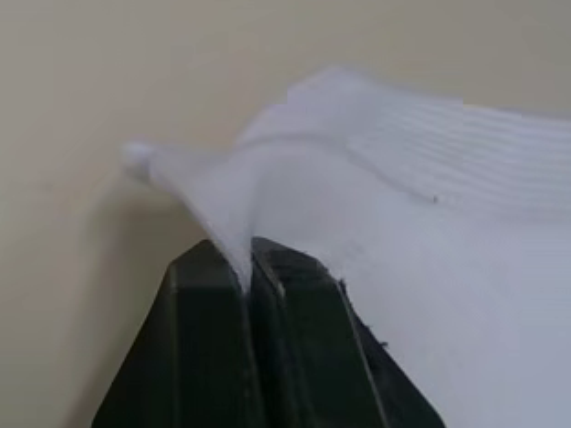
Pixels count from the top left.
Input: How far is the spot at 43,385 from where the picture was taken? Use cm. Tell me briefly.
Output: Depth: 11.4 centimetres.
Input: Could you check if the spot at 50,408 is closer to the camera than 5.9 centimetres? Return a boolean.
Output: false
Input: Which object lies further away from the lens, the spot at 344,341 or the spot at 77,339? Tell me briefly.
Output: The spot at 77,339 sits farther back.
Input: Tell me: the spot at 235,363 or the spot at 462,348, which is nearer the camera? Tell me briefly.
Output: The spot at 235,363 is closest.
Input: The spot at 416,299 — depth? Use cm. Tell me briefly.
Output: The depth is 11.1 centimetres.
